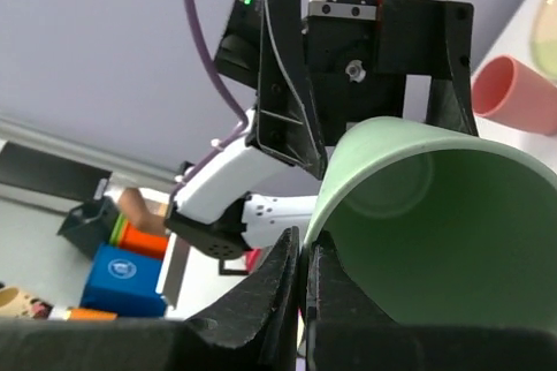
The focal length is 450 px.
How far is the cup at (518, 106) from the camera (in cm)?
52.4
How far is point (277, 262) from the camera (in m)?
0.11
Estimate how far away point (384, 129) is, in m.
0.19
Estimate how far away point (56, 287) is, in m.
3.38
